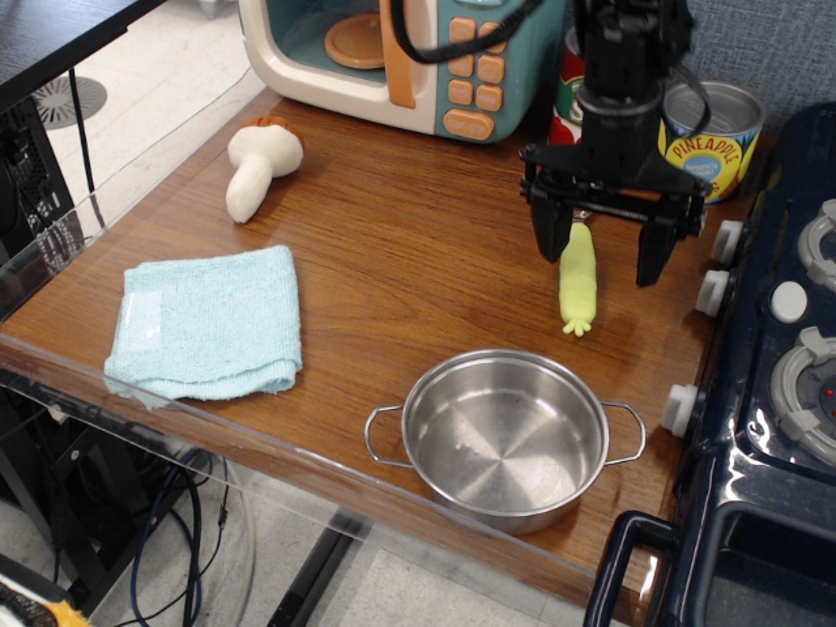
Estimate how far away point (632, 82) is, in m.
0.367
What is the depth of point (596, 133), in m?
0.396
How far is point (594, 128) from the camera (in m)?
0.394
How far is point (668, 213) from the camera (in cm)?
40.9
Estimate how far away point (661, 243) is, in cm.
41.6
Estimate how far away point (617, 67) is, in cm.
36.7
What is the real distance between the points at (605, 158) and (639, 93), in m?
0.041
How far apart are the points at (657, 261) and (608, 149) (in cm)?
6.9
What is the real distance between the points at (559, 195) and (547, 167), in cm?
1.7
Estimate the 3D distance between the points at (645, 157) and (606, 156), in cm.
3.0
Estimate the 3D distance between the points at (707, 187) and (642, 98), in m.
0.059
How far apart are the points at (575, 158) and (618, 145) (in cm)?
3.6
